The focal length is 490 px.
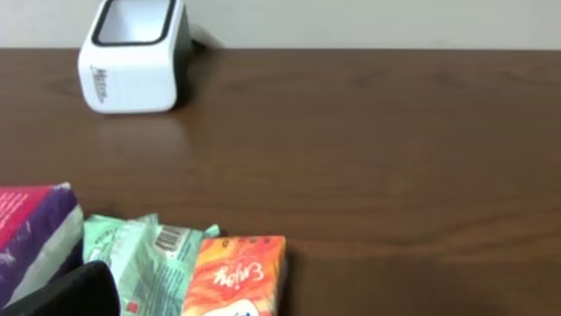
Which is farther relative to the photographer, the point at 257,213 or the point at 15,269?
the point at 257,213

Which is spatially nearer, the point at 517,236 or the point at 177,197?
the point at 517,236

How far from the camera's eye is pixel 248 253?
292 millimetres

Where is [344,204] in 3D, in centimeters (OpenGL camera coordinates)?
(4.7, -3.4, -35.9)

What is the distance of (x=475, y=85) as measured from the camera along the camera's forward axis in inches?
19.42

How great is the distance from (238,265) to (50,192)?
0.123 m

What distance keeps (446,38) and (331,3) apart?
0.147 metres

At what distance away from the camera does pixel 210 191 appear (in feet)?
1.275

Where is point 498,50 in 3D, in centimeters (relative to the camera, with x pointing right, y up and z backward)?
(26.7, 13.1, -56.4)

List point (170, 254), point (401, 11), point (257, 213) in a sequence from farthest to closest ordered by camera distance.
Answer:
point (401, 11) → point (257, 213) → point (170, 254)

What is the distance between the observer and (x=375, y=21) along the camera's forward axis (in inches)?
22.65

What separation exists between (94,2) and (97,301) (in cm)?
59.3

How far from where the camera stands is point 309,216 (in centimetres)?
35.2

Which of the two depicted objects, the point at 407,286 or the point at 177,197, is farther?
the point at 177,197

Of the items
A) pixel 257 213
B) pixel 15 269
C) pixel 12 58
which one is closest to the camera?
pixel 15 269

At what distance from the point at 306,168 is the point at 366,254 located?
10.5 cm

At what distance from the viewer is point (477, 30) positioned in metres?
0.561

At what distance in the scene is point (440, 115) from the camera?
17.70 inches

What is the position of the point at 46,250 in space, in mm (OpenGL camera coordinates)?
(-129, -51, -301)

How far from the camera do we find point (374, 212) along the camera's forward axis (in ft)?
1.146

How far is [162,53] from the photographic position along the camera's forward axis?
1.519 feet

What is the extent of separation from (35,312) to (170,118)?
412 mm

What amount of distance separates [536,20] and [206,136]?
0.409 meters
